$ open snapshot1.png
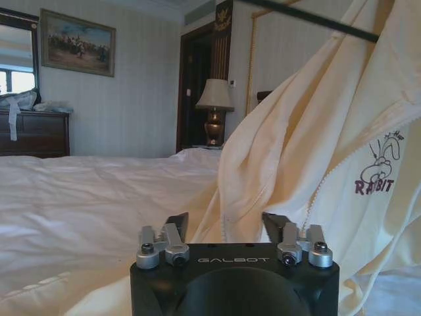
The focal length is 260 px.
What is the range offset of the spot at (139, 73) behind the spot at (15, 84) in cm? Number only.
82
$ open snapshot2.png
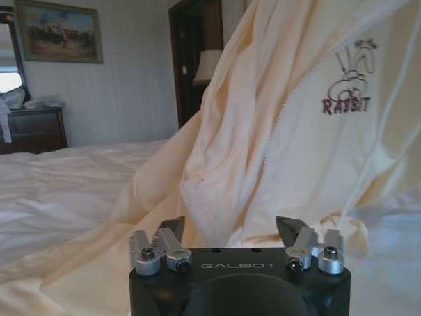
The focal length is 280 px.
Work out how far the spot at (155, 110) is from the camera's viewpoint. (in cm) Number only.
394
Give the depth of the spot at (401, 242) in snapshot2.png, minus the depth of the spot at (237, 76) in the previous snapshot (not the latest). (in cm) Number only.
-250
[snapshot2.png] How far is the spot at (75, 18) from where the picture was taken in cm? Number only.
323
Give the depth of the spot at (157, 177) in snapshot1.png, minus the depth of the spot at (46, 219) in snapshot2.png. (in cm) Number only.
64
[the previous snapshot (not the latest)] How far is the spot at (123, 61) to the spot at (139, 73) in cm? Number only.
26
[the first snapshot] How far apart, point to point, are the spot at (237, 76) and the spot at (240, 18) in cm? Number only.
62
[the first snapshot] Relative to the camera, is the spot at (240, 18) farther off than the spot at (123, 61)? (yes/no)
no
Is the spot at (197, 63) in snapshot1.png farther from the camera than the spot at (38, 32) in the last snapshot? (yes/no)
yes
